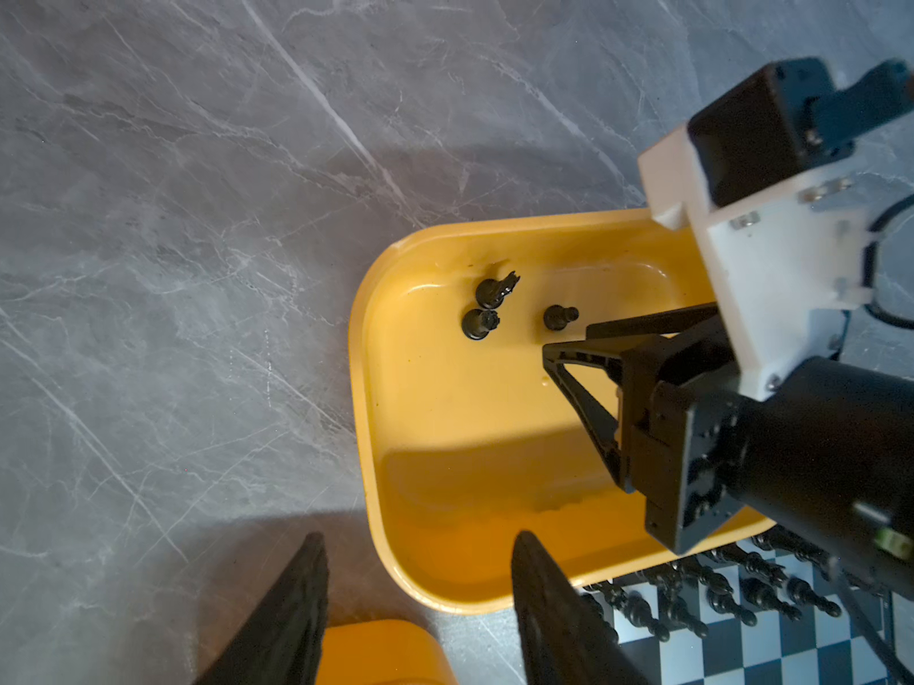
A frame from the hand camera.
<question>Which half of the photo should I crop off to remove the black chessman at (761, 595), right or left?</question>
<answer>right</answer>
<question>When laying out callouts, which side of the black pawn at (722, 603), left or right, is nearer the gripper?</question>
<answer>left</answer>
